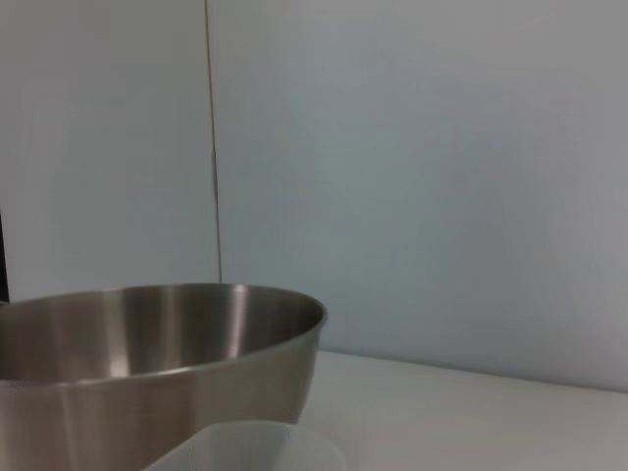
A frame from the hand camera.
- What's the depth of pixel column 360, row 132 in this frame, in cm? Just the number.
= 55.7
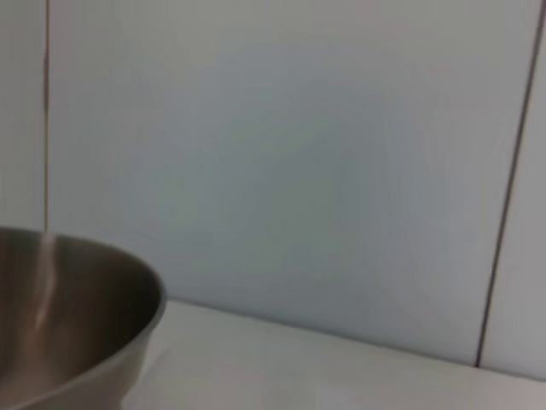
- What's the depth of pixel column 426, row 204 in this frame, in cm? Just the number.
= 39.6
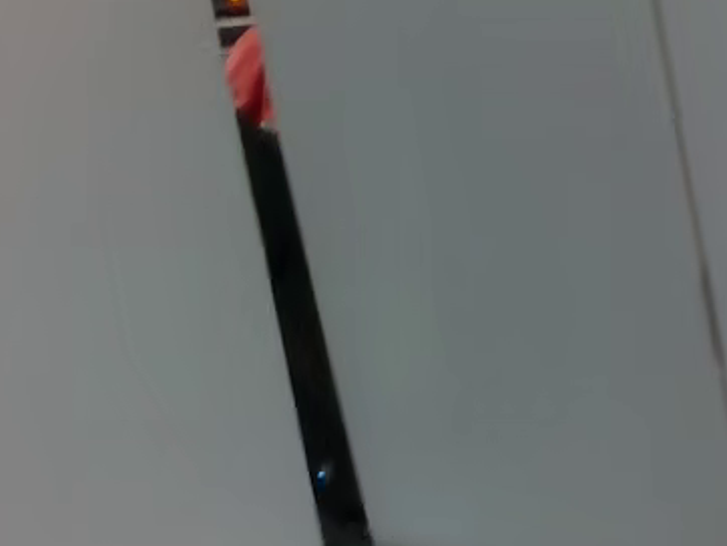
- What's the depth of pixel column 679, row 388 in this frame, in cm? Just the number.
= 62.9
